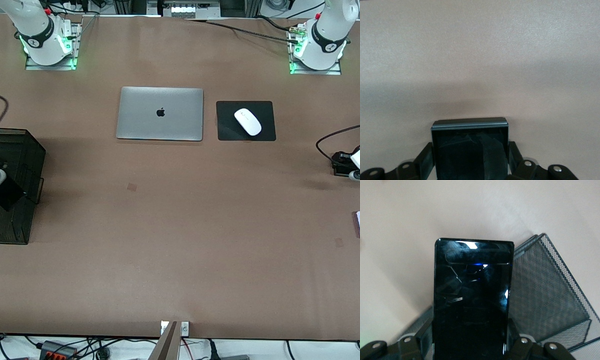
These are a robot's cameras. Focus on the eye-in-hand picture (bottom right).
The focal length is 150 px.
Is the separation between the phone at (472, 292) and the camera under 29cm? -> yes
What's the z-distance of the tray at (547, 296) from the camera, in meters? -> roughly 0.35m
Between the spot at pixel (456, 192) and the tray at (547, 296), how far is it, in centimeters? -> roughly 32cm
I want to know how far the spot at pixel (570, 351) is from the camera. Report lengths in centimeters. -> roughly 30cm
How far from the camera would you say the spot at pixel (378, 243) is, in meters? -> roughly 0.38m
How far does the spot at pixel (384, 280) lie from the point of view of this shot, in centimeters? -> roughly 40cm
